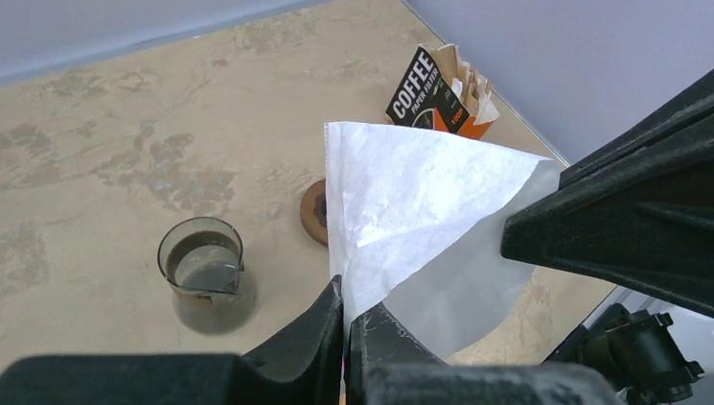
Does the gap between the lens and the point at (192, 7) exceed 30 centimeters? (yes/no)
yes

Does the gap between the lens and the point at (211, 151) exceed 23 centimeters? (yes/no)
yes

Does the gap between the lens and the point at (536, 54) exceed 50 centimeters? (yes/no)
yes

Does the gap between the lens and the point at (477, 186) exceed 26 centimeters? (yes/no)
no

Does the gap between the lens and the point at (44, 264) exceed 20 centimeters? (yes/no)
yes

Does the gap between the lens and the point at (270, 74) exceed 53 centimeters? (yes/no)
yes

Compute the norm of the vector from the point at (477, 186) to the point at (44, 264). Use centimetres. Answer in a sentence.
Going straight from the point at (477, 186) to the point at (44, 264) covers 51.8 centimeters.

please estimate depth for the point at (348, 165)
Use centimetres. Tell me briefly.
The depth at the point at (348, 165) is 13.9 centimeters.

